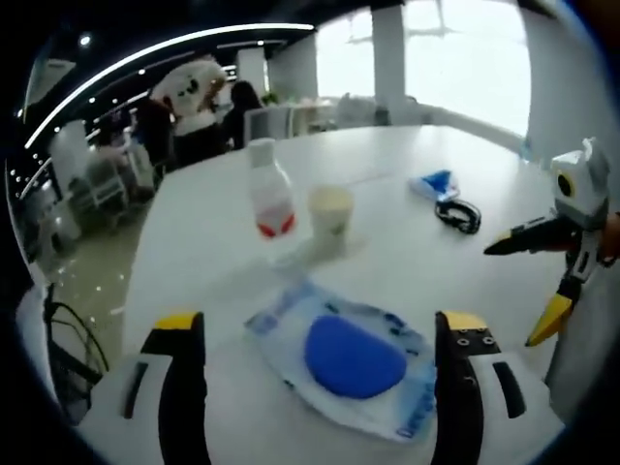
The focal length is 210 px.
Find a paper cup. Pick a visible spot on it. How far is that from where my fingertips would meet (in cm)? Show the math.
Where the fingertips would meet: at (314, 306), depth: about 12.4 cm
Paper cup: at (330, 202), depth: about 27.8 cm
Forward = object depth - fingertip depth = 27.8 - 12.4 = 15.4 cm
Right of the fingertips: about 2.0 cm
Down from the fingertips: about -8.3 cm
Straight-line distance = sqrt(forward^2 + right^2 + down^2) = sqrt(15.4^2 + 2.0^2 + (-8.3)^2) = 17.6 cm
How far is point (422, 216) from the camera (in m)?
0.372
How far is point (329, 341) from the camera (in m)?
0.182
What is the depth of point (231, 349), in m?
0.184
